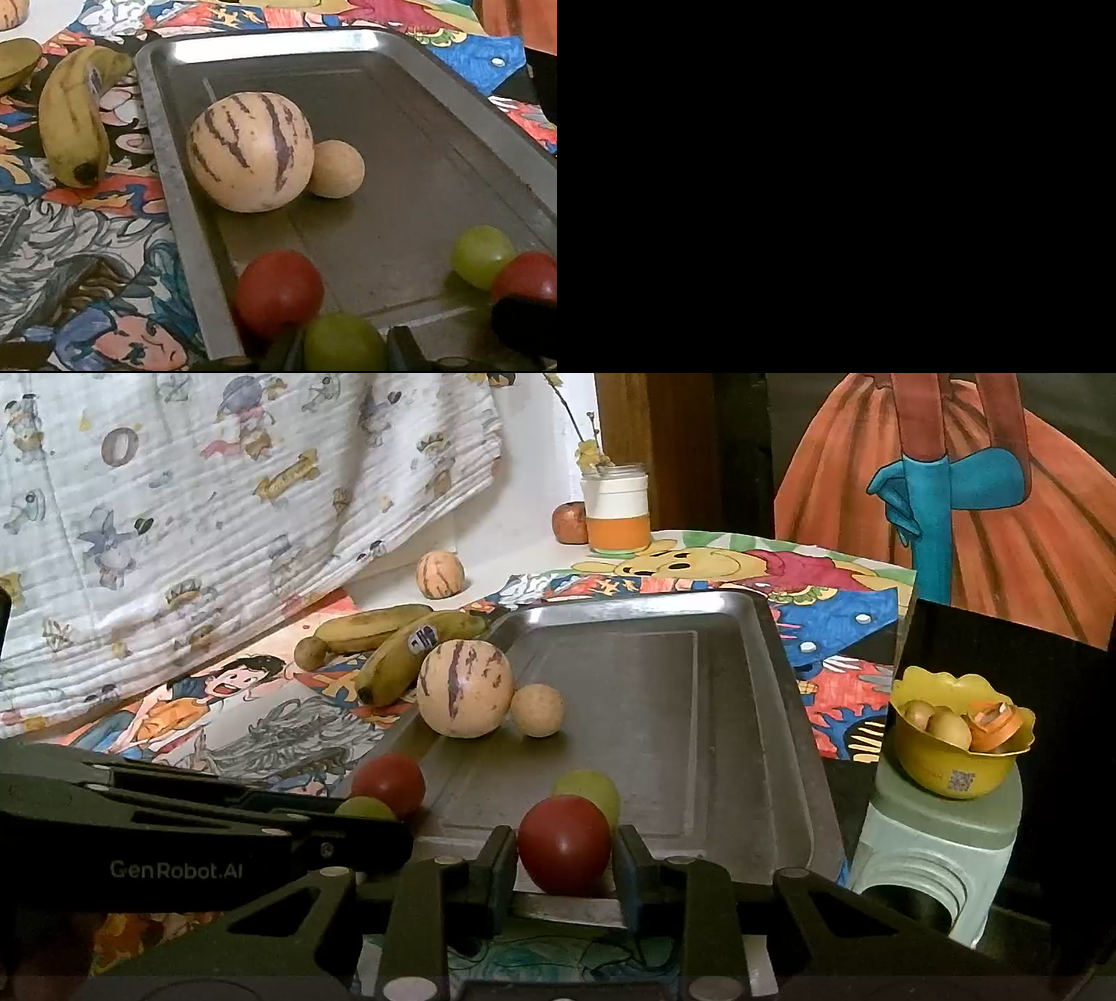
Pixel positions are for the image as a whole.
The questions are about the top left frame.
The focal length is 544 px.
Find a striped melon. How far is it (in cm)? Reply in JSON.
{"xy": [252, 150], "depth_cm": 20.5}
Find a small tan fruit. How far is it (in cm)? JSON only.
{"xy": [337, 168], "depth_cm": 23.9}
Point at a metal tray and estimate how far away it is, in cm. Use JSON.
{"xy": [485, 156], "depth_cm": 30.5}
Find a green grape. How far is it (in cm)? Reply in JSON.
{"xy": [345, 353], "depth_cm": 14.2}
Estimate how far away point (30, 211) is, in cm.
20.2
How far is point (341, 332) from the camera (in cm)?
14.5
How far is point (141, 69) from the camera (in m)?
0.307
